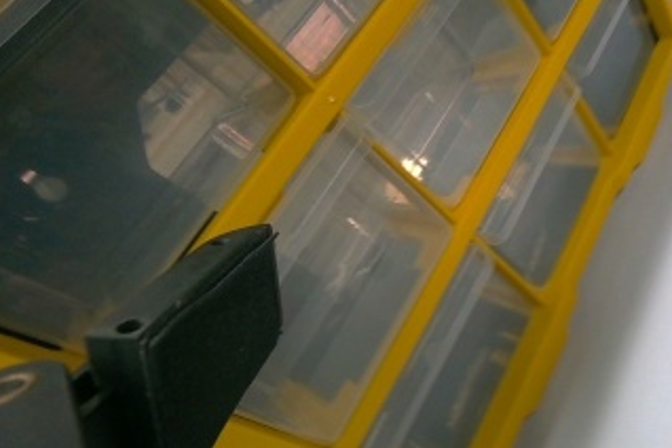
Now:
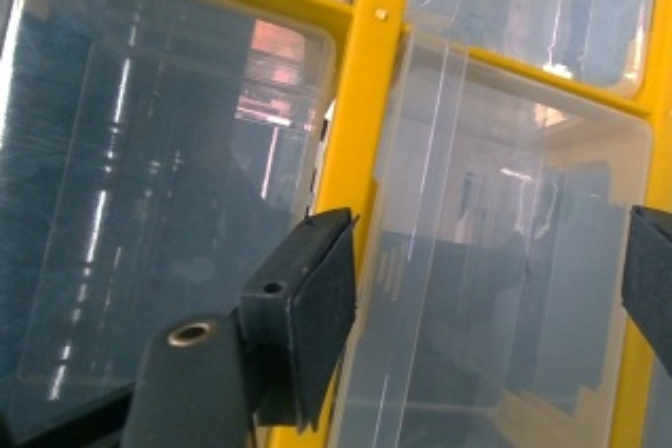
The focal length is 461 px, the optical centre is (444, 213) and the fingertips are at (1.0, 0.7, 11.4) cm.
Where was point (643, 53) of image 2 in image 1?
[467, 187]
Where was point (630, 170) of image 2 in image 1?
[432, 252]
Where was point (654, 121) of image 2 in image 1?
[456, 228]
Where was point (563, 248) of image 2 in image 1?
[370, 289]
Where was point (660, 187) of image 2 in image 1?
[443, 270]
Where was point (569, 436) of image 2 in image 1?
[326, 414]
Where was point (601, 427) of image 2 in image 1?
[348, 410]
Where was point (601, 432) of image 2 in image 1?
[347, 412]
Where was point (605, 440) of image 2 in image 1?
[347, 419]
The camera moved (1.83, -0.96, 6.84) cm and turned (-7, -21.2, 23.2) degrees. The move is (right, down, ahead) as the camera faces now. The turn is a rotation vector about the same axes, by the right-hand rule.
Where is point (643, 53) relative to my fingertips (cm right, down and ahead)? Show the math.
Match in image 1: (467, 187)
Lens distortion: small, but the point shifts too little to triangulate reliably
Estimated depth ≈ 14.8 cm
Right of the camera = (x - centre x) × depth / focal length = (643 - 444) × 14.8 / 461 = 6.4 cm
Down from the camera = (y - centre y) × depth / focal length = (53 - 213) × 14.8 / 461 = -5.1 cm
Offset = (right, down, depth) - fingertips = (6.4, -5.1, 14.8) - (1.0, 0.7, 11.4) = (5.4, -5.8, 3.4) cm
Would closing now pinch that exact spot? no
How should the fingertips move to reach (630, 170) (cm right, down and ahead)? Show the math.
Match in image 1: (432, 252)
Lens distortion: small, but the point shifts too little to triangulate reliably
Estimated depth ≈ 14.2 cm
Right of the camera = (x - centre x) × depth / focal length = (630 - 444) × 14.2 / 461 = 5.7 cm
Down from the camera = (y - centre y) × depth / focal length = (170 - 213) × 14.2 / 461 = -1.3 cm
Offset = (right, down, depth) - fingertips = (5.7, -1.3, 14.2) - (1.0, 0.7, 11.4) = (4.7, -2.0, 2.8) cm
Would closing now pinch that exact spot? no
